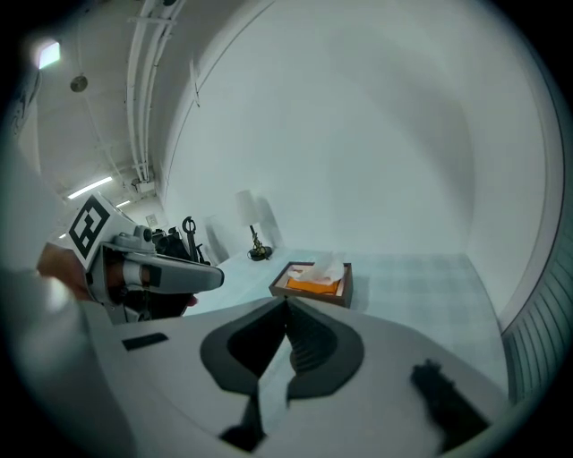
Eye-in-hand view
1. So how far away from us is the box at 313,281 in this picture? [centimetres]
32.8 centimetres.
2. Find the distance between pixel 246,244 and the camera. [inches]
41.7 inches.
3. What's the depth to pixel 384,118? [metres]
0.295 metres.
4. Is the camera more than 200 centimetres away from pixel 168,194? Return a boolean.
True
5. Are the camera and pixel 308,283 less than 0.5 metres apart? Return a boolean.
True
